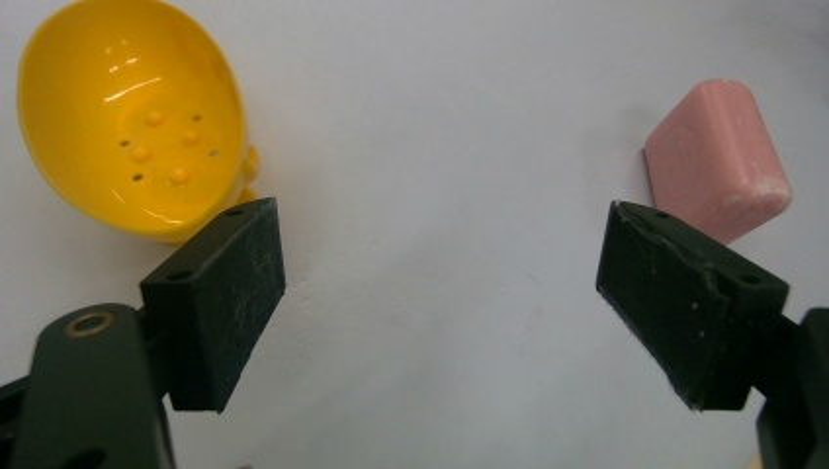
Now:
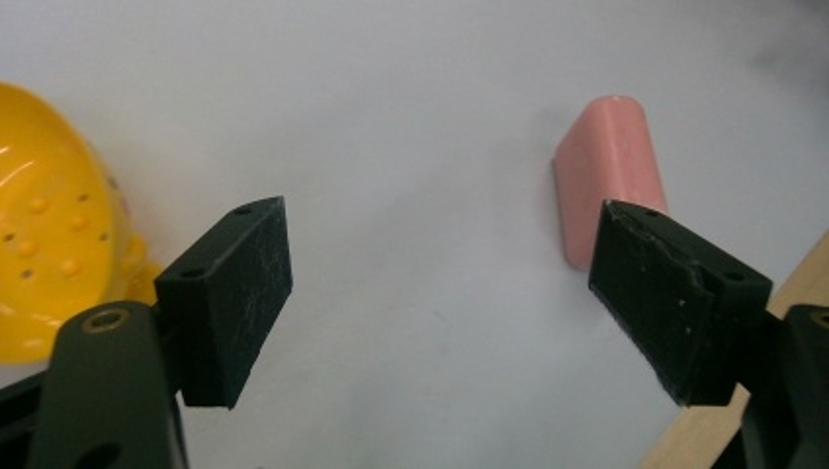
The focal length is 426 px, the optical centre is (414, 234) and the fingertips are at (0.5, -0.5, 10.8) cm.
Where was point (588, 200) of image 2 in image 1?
[695, 176]
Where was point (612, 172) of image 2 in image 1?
[727, 144]
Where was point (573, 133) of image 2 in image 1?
[673, 117]
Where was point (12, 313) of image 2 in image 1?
[124, 203]
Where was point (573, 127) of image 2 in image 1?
[673, 112]
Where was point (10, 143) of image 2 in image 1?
[140, 55]
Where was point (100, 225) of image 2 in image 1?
[211, 143]
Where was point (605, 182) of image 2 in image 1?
[718, 154]
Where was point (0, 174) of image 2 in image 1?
[124, 85]
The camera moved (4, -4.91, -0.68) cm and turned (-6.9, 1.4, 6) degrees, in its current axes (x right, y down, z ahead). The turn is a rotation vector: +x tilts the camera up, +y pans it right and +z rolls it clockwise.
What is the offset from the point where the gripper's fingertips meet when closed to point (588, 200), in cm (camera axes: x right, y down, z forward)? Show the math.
Match in image 1: (695, 176)
Lens distortion: small
With the camera's turn undone = (695, 176) rotated by (6.9, -1.4, -6) degrees = (678, 95)
Parallax in y = 95 − 200 = -105 px
Pixels from centre = 95 − 234 = -139 px
Depth = (focal length × move down − pixels from centre × move ahead) ÷ parallax = (426 × (-4.91) − (-139) × (-0.68)) ÷ (-105) = (-2091.66 − 94.52) ÷ (-105) = -2186.18 ÷ (-105) = 20.8 cm
Right of the camera = (x − centre x) × depth ÷ focal length = (588 − 414) × 20.8 ÷ 426 = 8.5 cm
Down from the camera = (y − centre y) × depth ÷ focal length = (200 − 234) × 20.8 ÷ 426 = -1.7 cm
Offset = (right, down, depth) − fingertips = (8.5, -1.7, 20.8) − (0.5, -0.5, 10.8) = (8.0, -1.2, 10.0) cm
Between the fingers? no
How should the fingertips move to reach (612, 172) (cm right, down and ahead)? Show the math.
Match in image 1: (727, 144)
Lens distortion: small
With the camera's turn undone = (727, 144) rotated by (6.9, -1.4, -6) degrees = (709, 58)
Parallax in y = 58 − 172 = -114 px
Pixels from centre = 58 − 234 = -176 px
Depth = (focal length × move down − pixels from centre × move ahead) ÷ parallax = (426 × (-4.91) − (-176) × (-0.68)) ÷ (-114) = (-2091.66 − 119.68) ÷ (-114) = -2211.34 ÷ (-114) = 19.4 cm
Right of the camera = (x − centre x) × depth ÷ focal length = (612 − 414) × 19.4 ÷ 426 = 9.0 cm
Down from the camera = (y − centre y) × depth ÷ focal length = (172 − 234) × 19.4 ÷ 426 = -2.8 cm
Offset = (right, down, depth) − fingertips = (9.0, -2.8, 19.4) − (0.5, -0.5, 10.8) = (8.5, -2.3, 8.6) cm
Between the fingers? no
